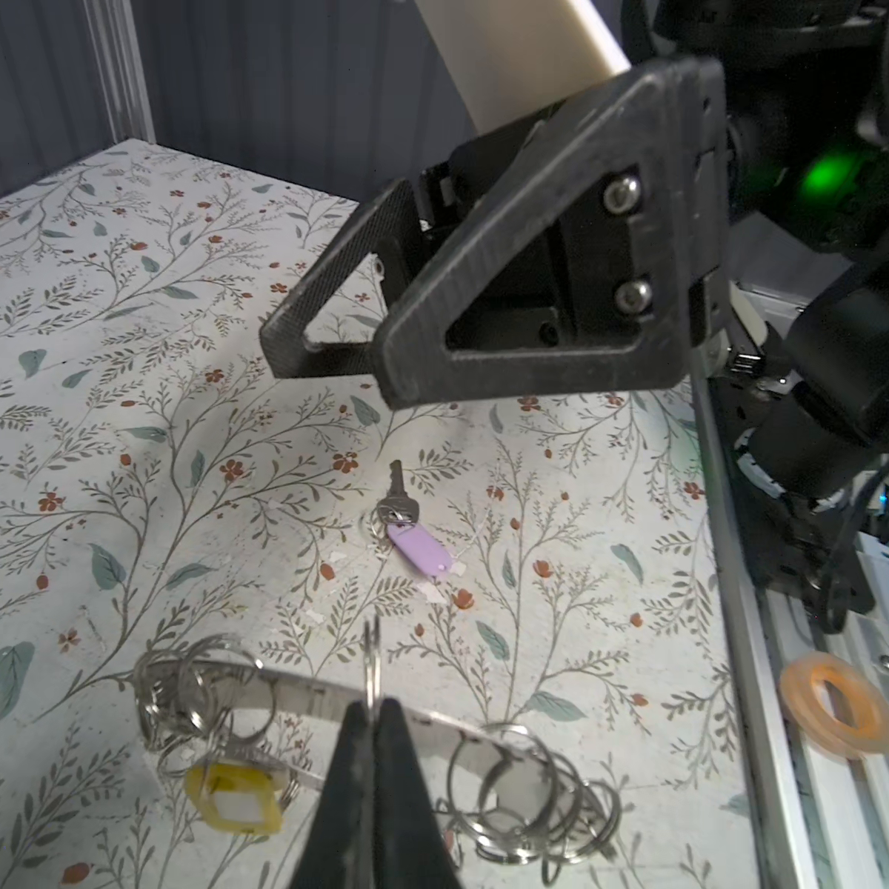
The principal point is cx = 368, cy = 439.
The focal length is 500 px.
I need the 3D location of the lilac-tagged key in the camera's coordinate frame (x right, y down, z forward). What is it in centimetres? -> 2.5, 5.4, 30.6
What is the camera-relative position of the yellow key tag, in centimetres, with the axes x right, y down, z forward? -> -5.6, 14.6, 21.4
